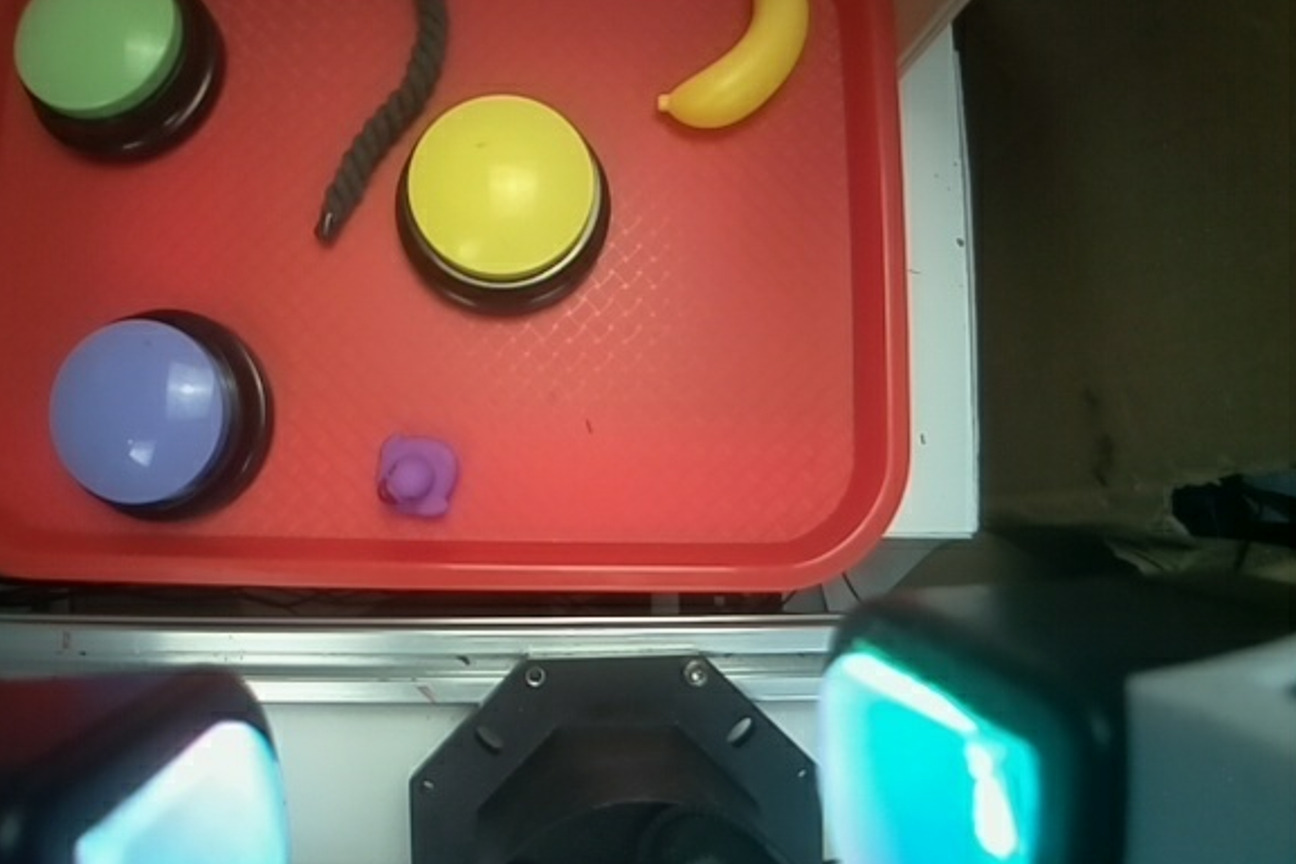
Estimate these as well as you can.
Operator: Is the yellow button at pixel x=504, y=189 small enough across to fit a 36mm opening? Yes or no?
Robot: no
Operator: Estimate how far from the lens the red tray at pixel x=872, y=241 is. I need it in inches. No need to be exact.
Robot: 13in
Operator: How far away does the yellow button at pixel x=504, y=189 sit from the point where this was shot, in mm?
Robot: 282mm
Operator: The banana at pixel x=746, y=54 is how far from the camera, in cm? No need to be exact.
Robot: 31cm
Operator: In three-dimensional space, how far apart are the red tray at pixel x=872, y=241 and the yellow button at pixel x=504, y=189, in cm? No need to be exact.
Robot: 16cm
